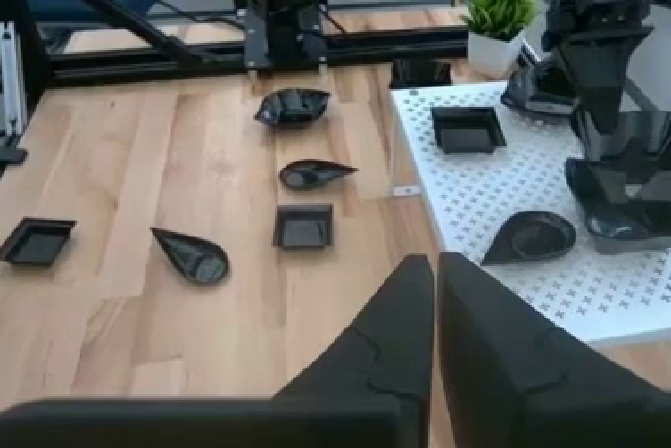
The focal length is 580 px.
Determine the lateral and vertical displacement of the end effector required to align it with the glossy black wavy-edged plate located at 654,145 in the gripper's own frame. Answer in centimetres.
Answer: It's 18 centimetres right and 6 centimetres down in the gripper's frame.
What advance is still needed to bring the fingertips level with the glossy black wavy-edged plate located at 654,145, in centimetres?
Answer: It's 29 centimetres.
